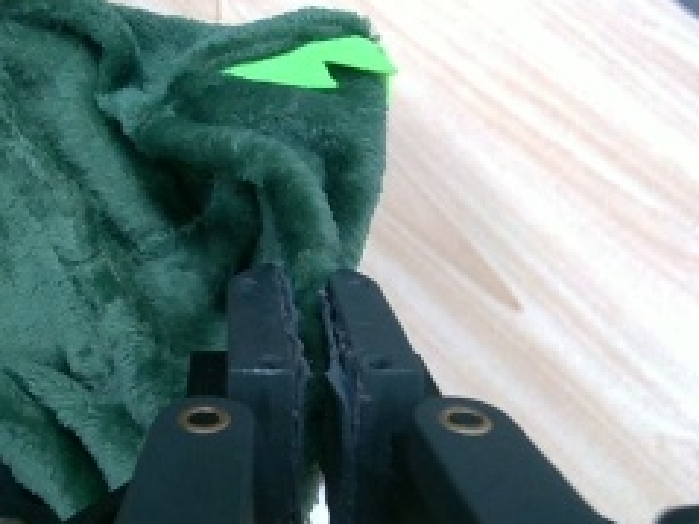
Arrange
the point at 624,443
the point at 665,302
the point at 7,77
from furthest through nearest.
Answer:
the point at 665,302, the point at 624,443, the point at 7,77

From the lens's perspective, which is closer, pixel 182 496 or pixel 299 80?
pixel 182 496

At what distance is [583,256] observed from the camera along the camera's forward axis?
26.0 cm

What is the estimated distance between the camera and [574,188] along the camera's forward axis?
27.3cm

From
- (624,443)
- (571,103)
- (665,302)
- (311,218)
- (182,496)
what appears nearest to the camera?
(182,496)

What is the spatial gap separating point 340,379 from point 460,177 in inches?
7.46

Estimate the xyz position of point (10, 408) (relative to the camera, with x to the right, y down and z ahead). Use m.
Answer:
(-0.063, 0.027, 0.109)

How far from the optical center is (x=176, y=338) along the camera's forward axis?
11.4 cm

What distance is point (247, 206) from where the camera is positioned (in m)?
0.117

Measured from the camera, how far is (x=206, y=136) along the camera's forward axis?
0.369ft

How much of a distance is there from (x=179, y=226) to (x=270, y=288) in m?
0.038

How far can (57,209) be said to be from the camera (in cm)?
11.5

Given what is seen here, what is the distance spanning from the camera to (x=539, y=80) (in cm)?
29.3

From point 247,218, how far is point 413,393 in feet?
0.175

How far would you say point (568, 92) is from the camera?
0.294 m

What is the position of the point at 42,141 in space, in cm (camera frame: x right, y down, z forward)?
(-6.4, -2.5, 12.6)

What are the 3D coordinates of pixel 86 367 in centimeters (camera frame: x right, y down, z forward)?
(-4.8, 1.9, 11.0)

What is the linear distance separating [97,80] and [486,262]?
0.160m

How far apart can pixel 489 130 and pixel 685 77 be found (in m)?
0.104

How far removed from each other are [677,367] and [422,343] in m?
0.095

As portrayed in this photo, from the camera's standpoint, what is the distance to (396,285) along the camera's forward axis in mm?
235

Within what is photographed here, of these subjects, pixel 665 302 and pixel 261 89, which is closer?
pixel 261 89

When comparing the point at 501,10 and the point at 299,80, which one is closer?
the point at 299,80
